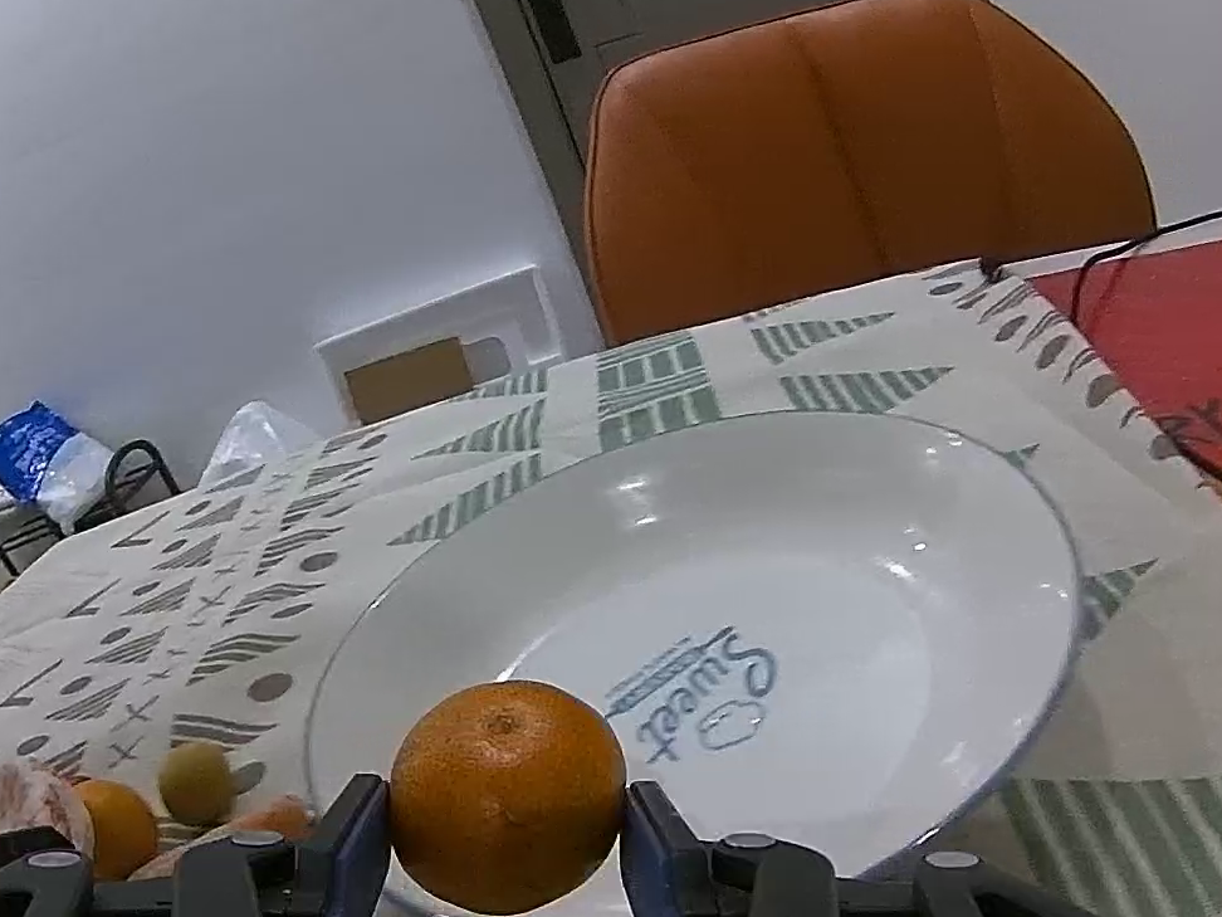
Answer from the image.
distance from the pomelo at pixel (8, 806) to the yellow-green fruit at pixel (196, 775), in cm? Approx. 8.1 cm.
Give the depth of the orange at pixel (507, 796) relative to the camera. (in cm) Approx. 12.4 cm.
Any idea how wide the orange at pixel (507, 796) is, in cm? Approx. 3.4 cm.
which one is more distant the yellow-green fruit at pixel (196, 775) or the pomelo at pixel (8, 806) The yellow-green fruit.
